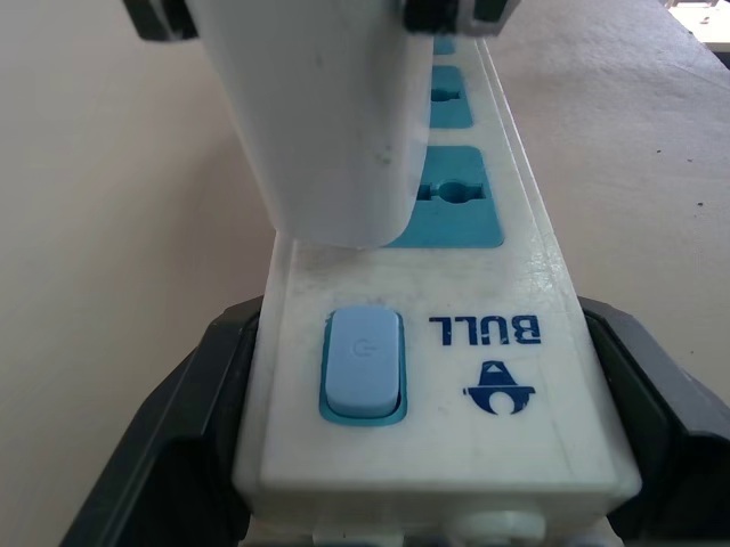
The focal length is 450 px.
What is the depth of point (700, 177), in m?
0.154
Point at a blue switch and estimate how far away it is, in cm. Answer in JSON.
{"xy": [363, 352], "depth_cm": 7.0}
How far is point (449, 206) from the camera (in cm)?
9.4
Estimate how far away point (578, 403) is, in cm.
6.7
